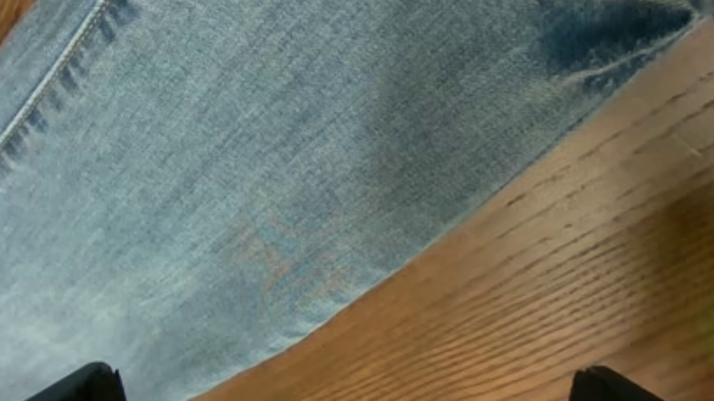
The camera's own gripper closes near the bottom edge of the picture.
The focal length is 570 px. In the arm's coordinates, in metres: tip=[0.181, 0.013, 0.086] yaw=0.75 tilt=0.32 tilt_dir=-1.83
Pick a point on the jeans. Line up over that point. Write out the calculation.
Jeans: at (317, 46)
Where the gripper would land: (430, 135)
Gap right in the picture ≈ -0.036 m
Gap up in the picture ≈ 0.021 m
Picture right, in the arm's axes = (cos(yaw), sin(yaw)) = (cos(0.75), sin(0.75)) = (0.732, 0.682)
Picture up, in the arm's axes = (-sin(yaw), cos(yaw)) = (-0.682, 0.732)
Move = gap right × picture right + gap up × picture up = -0.036 × (0.732, 0.682) + 0.021 × (-0.682, 0.732) = (-0.041, -0.009) m
New position = tip + move = (0.181, 0.013) + (-0.041, -0.009) = (0.140, 0.004) m
Length of the move = √((-0.041)² + (-0.009)²) = 0.042 m
Lined up before the move (within 0.02 m)? 0.042 ≥ 0.02, so no
